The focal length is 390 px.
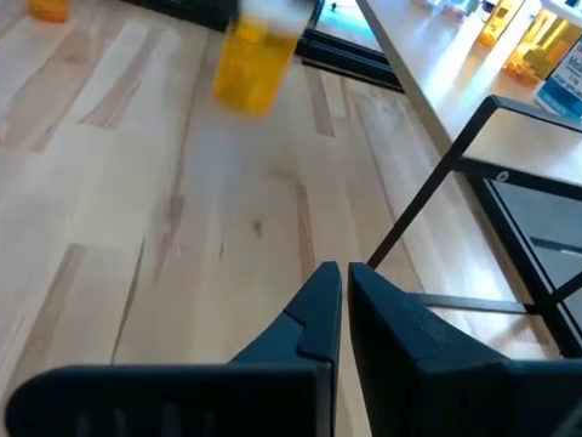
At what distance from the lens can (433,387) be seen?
5.0 cm

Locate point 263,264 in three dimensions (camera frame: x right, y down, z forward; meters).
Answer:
(-0.020, 0.035, 0.304)

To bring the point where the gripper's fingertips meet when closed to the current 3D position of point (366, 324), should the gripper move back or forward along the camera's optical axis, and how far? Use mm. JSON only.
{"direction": "back", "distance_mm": 27}

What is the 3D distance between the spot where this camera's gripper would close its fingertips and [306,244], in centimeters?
22.4

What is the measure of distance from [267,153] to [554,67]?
0.274 meters

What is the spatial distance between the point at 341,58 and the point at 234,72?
413mm

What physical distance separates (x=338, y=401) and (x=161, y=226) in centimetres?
17.5

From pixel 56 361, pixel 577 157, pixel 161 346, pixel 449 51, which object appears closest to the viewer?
pixel 56 361

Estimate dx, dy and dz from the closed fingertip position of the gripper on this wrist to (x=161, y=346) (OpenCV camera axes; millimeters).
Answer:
(-93, 58, 131)

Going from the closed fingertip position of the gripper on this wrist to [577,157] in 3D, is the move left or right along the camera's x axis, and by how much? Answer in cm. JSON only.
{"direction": "right", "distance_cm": 18.5}

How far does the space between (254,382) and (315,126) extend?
0.450m

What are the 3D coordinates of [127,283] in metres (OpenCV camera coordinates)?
(-0.104, 0.042, 0.260)

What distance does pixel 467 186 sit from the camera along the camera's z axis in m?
0.483

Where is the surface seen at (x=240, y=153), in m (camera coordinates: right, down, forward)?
(-0.048, -0.063, 0.390)

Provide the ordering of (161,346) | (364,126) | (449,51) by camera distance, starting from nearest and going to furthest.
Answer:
(161,346) < (449,51) < (364,126)

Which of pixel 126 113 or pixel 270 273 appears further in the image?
pixel 126 113

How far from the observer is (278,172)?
38.7cm

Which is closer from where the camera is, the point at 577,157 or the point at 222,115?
the point at 577,157

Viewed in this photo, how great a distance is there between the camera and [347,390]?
25.4 cm

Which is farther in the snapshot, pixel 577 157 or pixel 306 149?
pixel 306 149

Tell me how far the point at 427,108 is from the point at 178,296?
202 mm

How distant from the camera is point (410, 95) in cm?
26.9

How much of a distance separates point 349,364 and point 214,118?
0.279m

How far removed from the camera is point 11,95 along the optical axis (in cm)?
34.6

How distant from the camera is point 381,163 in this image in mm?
459

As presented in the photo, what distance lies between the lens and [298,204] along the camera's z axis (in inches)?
14.30

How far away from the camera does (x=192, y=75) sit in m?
0.459
